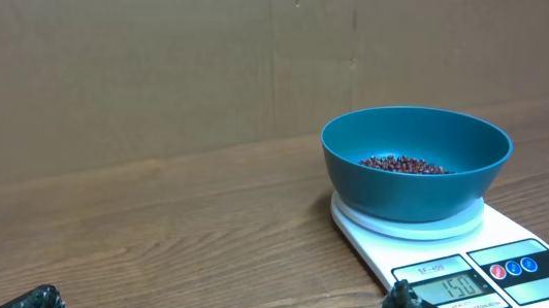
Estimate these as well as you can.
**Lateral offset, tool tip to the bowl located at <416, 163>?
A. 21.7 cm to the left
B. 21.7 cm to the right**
B. 21.7 cm to the right

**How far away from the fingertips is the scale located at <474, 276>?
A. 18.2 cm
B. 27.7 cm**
B. 27.7 cm

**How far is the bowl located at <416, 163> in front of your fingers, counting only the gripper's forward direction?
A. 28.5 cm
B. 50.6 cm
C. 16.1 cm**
A. 28.5 cm

